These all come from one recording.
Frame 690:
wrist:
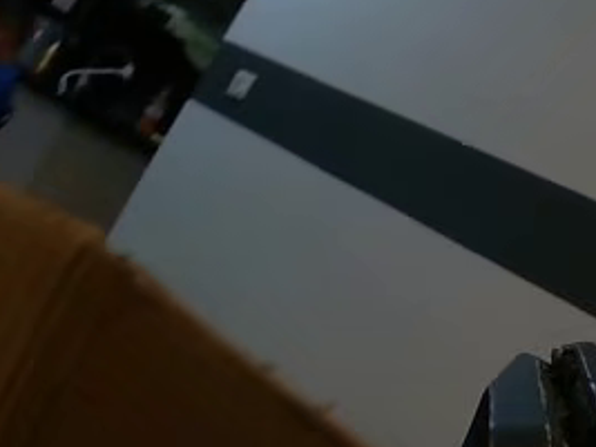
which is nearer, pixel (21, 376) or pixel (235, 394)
pixel (235, 394)
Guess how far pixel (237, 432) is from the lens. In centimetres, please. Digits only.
44.7
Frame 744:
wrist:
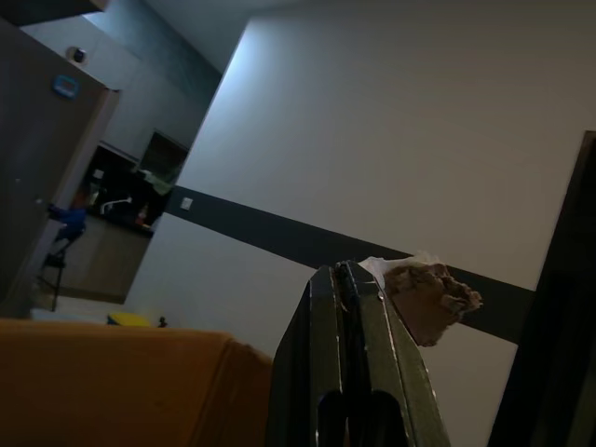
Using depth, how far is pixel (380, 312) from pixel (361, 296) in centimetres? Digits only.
0.6
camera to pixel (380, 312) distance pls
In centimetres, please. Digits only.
7.8
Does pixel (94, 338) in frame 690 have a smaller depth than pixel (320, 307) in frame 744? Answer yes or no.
No
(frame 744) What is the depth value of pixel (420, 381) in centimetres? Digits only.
6.6
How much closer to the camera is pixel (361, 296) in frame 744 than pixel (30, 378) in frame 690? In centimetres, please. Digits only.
44.9
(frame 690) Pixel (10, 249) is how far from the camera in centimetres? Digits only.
52.5
